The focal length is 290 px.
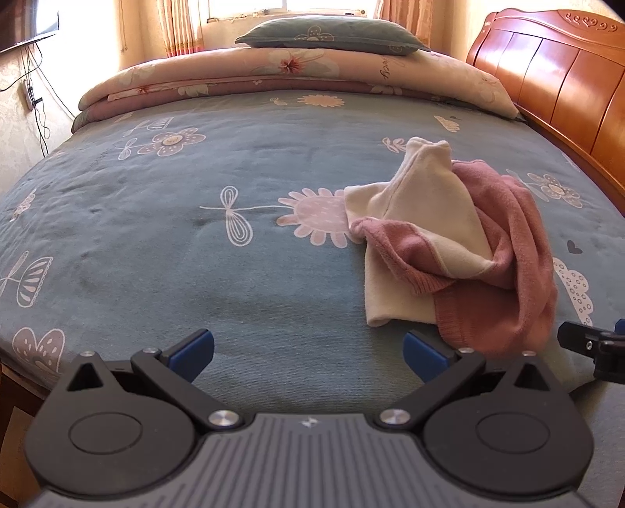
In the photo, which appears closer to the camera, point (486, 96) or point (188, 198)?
point (188, 198)

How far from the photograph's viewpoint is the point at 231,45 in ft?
6.315

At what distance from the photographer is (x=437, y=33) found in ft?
5.651

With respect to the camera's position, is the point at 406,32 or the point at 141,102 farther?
the point at 141,102

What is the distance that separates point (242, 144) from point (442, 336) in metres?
0.525

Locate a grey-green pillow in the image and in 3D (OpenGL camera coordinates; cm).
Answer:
(333, 36), at (8.6, 82.9, -82.6)

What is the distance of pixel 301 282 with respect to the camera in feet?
1.043

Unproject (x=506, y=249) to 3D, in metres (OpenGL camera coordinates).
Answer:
(0.189, 0.014, -0.233)

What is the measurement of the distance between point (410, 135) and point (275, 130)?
1.058 ft

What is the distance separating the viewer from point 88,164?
1.883 feet

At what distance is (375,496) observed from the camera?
0.125 ft

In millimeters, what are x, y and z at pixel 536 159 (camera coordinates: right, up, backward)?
(657, 301, -609)

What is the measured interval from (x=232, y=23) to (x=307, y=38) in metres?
1.696

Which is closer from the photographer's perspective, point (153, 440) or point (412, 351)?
point (153, 440)

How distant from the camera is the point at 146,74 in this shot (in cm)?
85.6

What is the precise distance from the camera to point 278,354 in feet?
0.859

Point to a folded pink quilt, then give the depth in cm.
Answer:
[273,77], 89.5 cm

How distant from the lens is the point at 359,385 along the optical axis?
240 millimetres

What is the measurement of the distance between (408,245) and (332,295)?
3.81 inches
